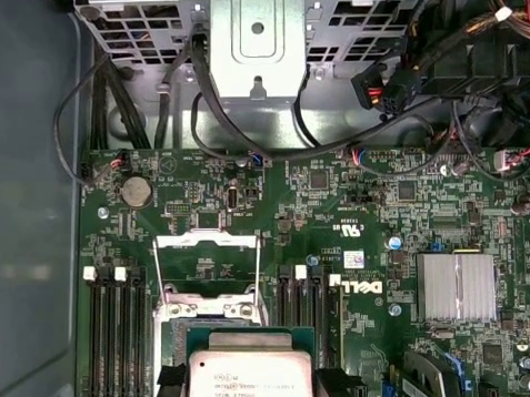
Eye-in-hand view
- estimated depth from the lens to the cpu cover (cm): 29.5
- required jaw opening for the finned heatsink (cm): 4.7
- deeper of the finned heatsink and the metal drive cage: finned heatsink
